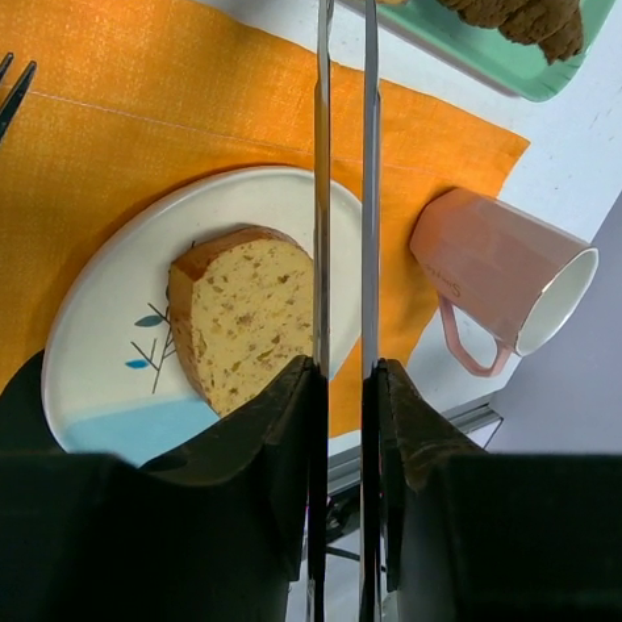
* **depth to the smaller bread slice located at (239, 287):** 24.7 centimetres
* **distance from camera to the plate located at (120, 397):** 26.5 centimetres
* **width across the pink mug located at (497, 263):** 11.9 centimetres
* **real distance the green tray located at (514, 69) to the pink mug located at (497, 263):** 13.9 centimetres
* **depth at the pink mug located at (497, 263):** 32.2 centimetres
